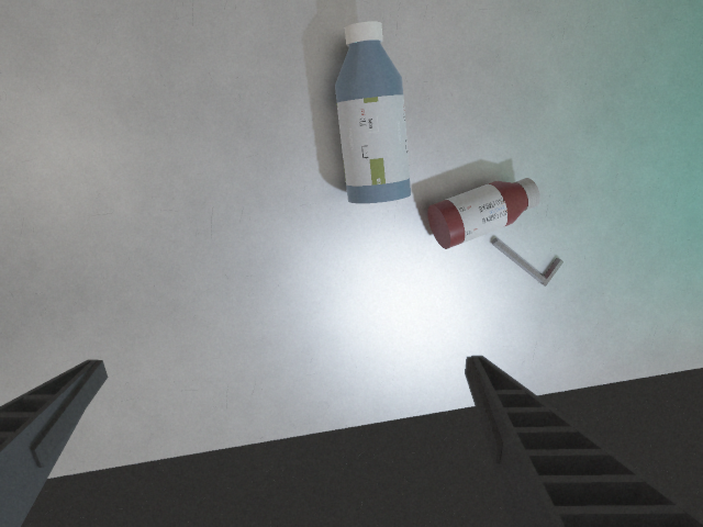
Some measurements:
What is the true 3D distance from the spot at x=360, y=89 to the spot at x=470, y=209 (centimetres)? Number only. 14.8
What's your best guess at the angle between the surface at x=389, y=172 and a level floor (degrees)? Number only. 4
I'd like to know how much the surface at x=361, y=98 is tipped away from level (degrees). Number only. 31
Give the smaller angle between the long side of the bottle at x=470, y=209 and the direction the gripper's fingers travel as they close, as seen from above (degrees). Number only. 16
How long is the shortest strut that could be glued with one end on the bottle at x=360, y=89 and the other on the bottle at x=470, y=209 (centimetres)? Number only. 3.0
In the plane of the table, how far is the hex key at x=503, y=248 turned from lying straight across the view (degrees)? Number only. 37
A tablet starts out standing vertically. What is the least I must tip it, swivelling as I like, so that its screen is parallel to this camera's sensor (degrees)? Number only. 69
